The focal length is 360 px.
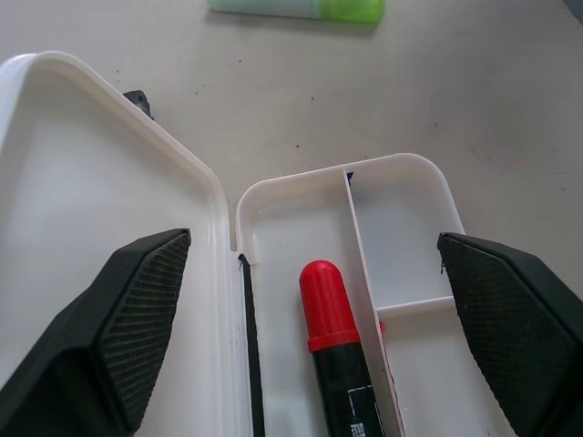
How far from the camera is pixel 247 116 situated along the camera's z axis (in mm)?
195

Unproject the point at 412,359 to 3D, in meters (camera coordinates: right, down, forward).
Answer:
(0.042, 0.048, 0.125)

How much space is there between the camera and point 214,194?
6.36 inches

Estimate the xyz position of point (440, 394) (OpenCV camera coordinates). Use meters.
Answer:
(0.049, 0.058, 0.119)

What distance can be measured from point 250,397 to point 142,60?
0.220 m

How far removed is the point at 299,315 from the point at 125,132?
0.092 metres

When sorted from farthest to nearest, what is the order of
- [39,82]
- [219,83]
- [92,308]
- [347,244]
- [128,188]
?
[219,83] > [347,244] > [128,188] > [39,82] > [92,308]

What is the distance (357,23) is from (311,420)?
206 mm

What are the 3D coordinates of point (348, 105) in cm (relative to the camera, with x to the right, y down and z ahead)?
(2.9, -5.9, 18.3)

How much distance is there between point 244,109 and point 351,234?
97 mm

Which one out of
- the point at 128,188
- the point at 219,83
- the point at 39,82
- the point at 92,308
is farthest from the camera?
the point at 219,83

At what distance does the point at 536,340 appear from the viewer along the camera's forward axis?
0.063 metres

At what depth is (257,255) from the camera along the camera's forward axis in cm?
15.6

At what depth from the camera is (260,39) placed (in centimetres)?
22.1

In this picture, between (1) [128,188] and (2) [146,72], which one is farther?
(2) [146,72]

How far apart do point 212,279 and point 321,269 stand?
0.044m

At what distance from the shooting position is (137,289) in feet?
0.221

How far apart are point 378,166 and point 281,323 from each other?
3.10 inches

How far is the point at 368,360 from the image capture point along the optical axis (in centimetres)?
13.0

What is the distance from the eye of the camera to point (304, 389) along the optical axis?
130 millimetres

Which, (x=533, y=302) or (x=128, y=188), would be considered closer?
(x=533, y=302)

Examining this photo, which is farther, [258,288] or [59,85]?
[258,288]

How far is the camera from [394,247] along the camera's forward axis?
14.2 cm
